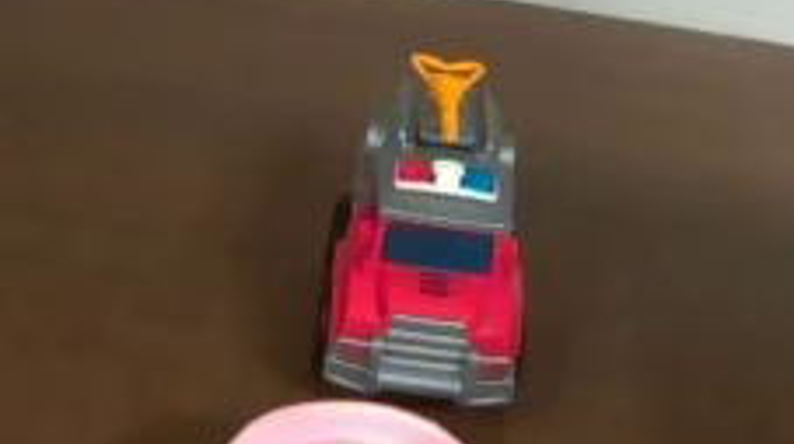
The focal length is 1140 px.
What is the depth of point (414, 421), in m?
0.27
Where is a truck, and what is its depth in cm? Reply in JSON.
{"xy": [428, 256], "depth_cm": 32.2}
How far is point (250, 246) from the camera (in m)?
0.40
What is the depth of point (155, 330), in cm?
35.5
